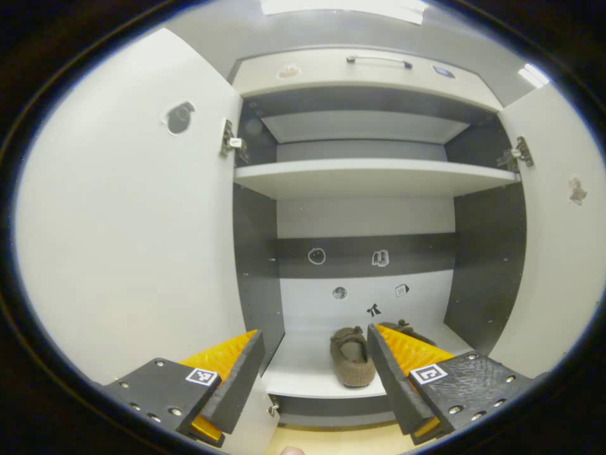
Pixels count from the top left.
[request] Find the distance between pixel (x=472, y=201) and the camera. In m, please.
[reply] 0.382m.
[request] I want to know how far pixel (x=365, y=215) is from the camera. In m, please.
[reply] 0.517m.
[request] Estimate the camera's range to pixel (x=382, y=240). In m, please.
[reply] 0.508m.
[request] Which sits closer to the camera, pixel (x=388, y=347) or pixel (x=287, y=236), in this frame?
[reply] Pixel (x=388, y=347).
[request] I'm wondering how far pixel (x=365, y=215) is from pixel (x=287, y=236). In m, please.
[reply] 0.220m.
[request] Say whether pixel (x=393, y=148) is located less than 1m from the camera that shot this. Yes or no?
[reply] Yes.
